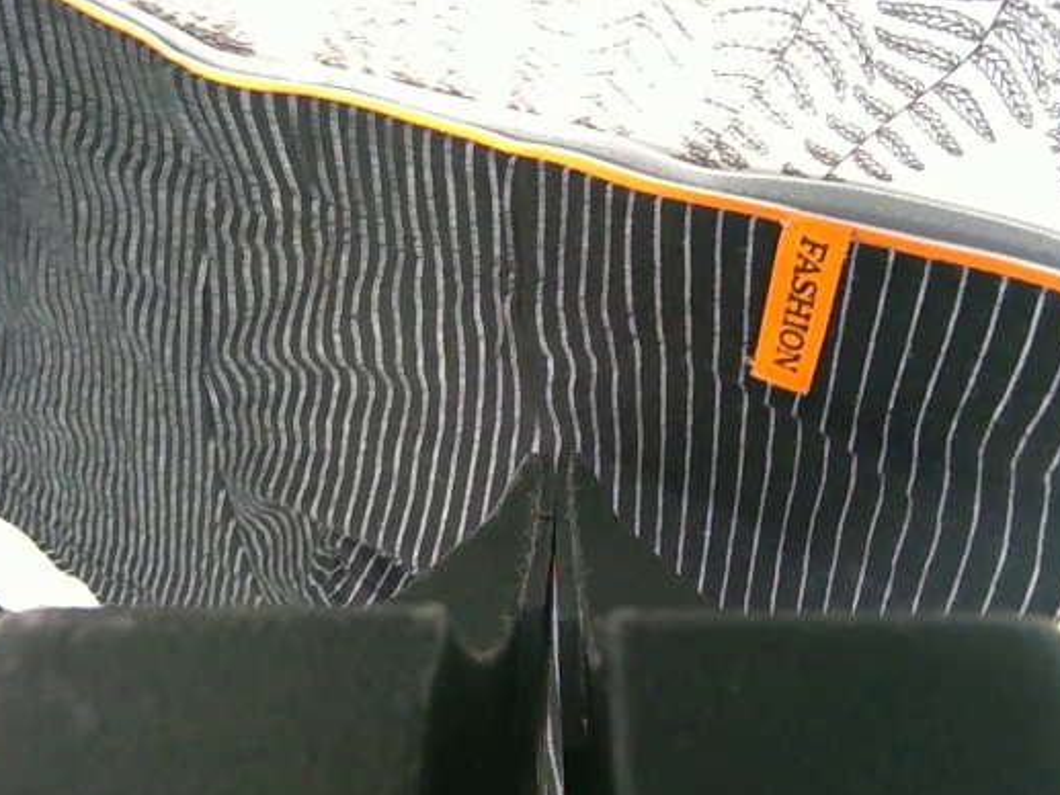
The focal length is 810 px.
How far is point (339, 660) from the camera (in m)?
0.033
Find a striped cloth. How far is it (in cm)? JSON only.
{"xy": [269, 328], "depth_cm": 18.9}
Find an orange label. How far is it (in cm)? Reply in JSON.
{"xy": [812, 246], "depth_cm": 12.1}
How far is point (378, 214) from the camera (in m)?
0.163
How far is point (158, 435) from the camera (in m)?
0.232
